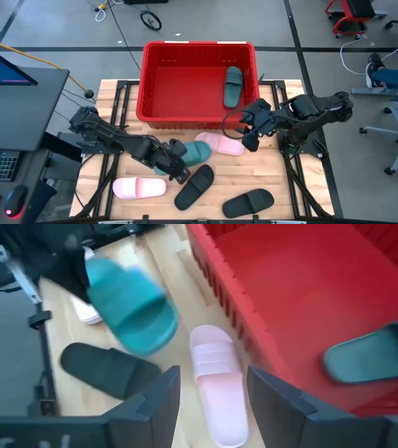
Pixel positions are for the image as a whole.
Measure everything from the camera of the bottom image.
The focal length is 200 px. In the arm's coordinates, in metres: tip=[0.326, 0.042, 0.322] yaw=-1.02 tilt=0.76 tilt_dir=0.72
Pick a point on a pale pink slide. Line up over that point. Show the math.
Pale pink slide: at (216, 376)
Spot straight below the gripper: (228, 406)
Error right in the picture ~ -0.023 m
Error up in the picture ~ 0.061 m
Picture right, in the arm's axes = (cos(yaw), sin(yaw)) = (cos(-1.02), sin(-1.02)) = (0.523, -0.852)
Picture up, in the arm's axes = (-sin(yaw), cos(yaw)) = (0.852, 0.523)
Move = error right * picture right + error up * picture up = -0.023 * (0.523, -0.852) + 0.061 * (0.852, 0.523) = (0.040, 0.051) m
New position = tip + move = (0.326, 0.042) + (0.040, 0.051) = (0.366, 0.093) m
Length of the move = sqrt(0.040**2 + 0.051**2) = 0.065 m
Already lined up (within 0.02 m)? 0.065 >= 0.02, so no
